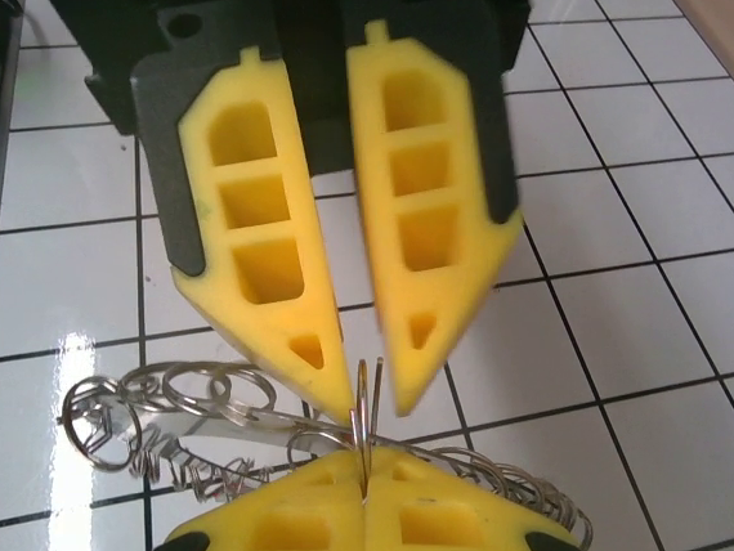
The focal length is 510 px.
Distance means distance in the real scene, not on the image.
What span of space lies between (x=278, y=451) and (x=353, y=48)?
0.894 ft

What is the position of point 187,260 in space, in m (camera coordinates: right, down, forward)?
(-0.030, -0.002, 0.083)

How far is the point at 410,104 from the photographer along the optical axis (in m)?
0.09

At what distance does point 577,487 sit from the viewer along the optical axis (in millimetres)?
322

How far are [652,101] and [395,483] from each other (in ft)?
1.84

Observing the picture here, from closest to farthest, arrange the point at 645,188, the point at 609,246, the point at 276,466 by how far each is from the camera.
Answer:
1. the point at 276,466
2. the point at 609,246
3. the point at 645,188

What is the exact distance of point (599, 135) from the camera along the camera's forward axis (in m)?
0.48

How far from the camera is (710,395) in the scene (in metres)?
0.36

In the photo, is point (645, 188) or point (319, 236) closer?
point (319, 236)

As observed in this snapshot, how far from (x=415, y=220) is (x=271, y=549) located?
2.18 inches

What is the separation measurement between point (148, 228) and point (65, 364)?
113 millimetres

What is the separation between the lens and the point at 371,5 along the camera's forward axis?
8.8cm

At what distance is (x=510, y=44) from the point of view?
0.402 ft

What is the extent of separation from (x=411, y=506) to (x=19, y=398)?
1.072 ft

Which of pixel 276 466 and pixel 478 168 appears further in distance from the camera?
pixel 276 466

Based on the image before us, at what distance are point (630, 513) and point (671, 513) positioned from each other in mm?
28

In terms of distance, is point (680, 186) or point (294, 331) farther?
point (680, 186)

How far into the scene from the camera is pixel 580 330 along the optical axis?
37.8 centimetres

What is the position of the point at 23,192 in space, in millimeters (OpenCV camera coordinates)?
(-259, -63, 376)

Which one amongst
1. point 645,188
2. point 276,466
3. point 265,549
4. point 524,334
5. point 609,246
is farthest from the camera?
point 645,188

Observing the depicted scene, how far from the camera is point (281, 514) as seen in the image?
69 mm

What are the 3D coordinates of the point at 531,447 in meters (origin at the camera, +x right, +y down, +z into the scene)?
(0.107, 0.113, 0.331)

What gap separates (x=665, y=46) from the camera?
56.3 cm
